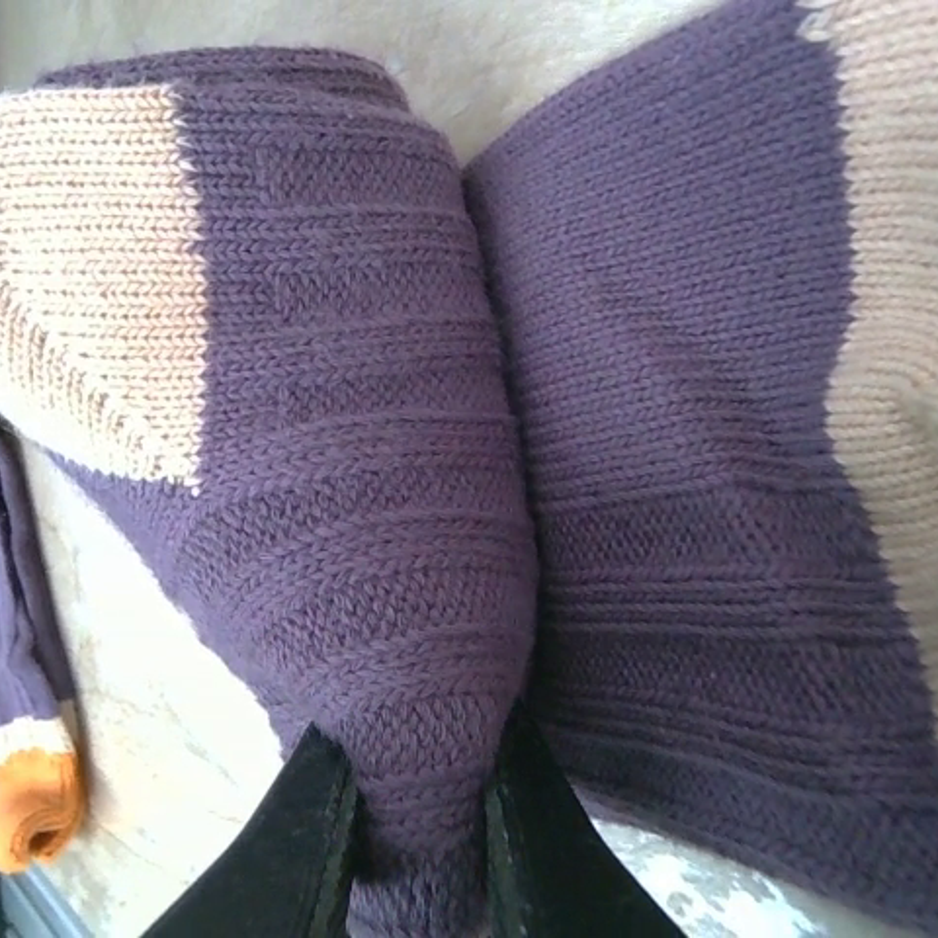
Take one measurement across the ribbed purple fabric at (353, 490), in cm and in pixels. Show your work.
Real span ≈ 4.7 cm
Edge pixels: (118, 524), (518, 467)
Span in the image = sqrt((518 - 118)^2 + (524 - 467)^2) = 404 px
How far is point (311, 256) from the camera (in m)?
0.083
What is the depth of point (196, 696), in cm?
18.8
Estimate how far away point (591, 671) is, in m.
0.100
